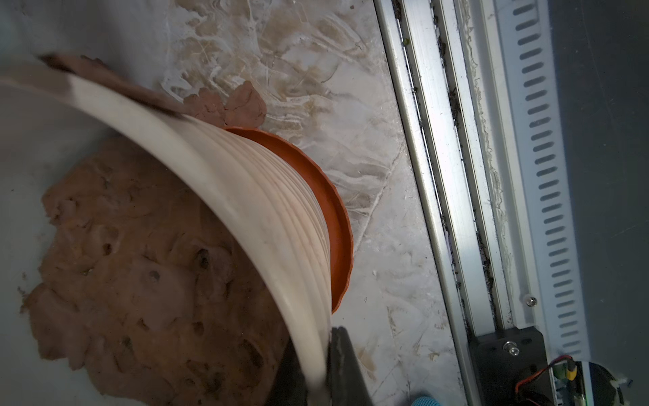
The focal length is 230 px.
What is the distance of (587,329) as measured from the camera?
0.238 metres

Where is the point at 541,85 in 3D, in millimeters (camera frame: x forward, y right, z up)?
(202, 196, 105)

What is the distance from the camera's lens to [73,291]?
0.125 m

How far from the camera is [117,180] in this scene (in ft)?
0.349

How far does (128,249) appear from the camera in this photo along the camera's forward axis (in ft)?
0.376

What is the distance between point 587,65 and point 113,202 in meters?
0.361

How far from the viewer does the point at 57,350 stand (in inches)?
4.99

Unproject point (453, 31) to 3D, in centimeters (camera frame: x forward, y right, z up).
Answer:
(20.0, 11.7, 14.7)

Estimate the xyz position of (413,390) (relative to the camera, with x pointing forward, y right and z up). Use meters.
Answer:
(0.264, 0.108, -0.195)

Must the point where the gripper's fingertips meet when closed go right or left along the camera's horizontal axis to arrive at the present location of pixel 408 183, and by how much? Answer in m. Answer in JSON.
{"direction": "right", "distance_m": 0.087}

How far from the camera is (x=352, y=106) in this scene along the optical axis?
21.5cm

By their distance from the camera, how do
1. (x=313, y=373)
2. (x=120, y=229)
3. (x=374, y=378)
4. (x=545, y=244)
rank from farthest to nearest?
(x=374, y=378)
(x=545, y=244)
(x=120, y=229)
(x=313, y=373)

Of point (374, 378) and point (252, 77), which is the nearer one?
point (252, 77)

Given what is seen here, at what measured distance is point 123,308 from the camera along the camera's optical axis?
0.122m

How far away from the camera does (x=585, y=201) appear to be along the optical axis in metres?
0.216

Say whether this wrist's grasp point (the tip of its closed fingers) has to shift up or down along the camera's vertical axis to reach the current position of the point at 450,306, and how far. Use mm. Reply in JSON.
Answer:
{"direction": "down", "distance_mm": 45}

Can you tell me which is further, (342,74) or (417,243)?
(417,243)

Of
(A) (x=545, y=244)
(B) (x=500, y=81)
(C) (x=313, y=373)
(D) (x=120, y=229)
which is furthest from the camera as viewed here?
(A) (x=545, y=244)

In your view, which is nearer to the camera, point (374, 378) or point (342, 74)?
point (342, 74)

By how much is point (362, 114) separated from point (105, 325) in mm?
234

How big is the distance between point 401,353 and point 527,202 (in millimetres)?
195

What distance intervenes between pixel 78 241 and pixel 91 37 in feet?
0.722

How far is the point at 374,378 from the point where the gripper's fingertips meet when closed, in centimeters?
22.3

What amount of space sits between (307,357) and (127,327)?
0.397 feet

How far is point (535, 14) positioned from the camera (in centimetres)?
19.3

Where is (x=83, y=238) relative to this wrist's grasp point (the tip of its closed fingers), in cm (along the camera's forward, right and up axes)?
(2.1, -12.2, 3.7)

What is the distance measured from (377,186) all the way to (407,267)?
86 mm
